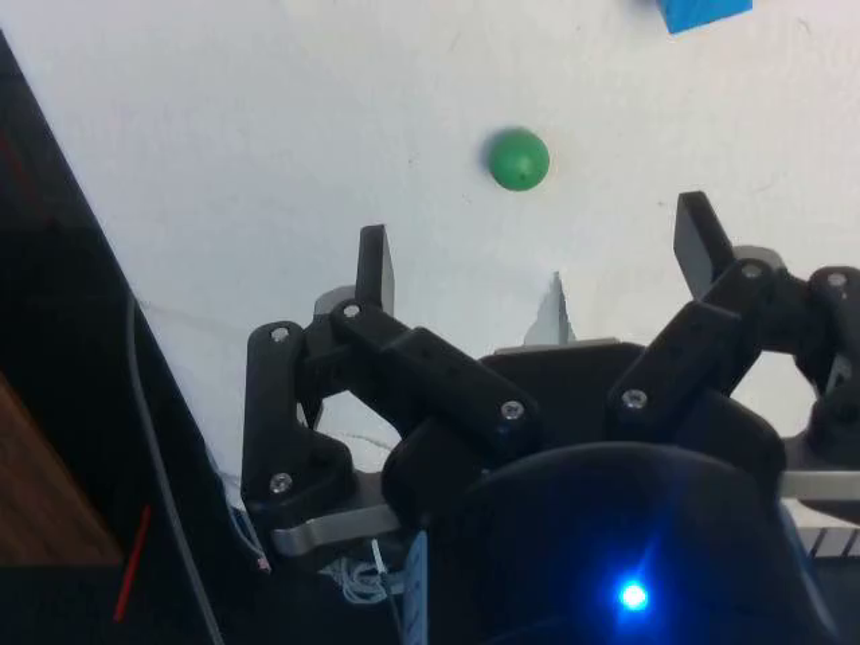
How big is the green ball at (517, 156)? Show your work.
True span ~ 4.3 cm
Edges: (494, 179), (538, 136)
Span in pixels = sqrt((538 - 494)**2 + (179 - 136)**2) = 62 px
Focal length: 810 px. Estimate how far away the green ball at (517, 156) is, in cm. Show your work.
Distance = focal length * true span / span in pixels = 810 * 4.3 / 62 = 56.2 cm
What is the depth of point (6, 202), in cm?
159.6
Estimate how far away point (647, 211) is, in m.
0.651
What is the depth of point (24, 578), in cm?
113.8
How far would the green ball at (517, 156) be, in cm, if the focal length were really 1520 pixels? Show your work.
Distance = focal length * true span / span in pixels = 1520 * 4.3 / 62 = 105.4 cm
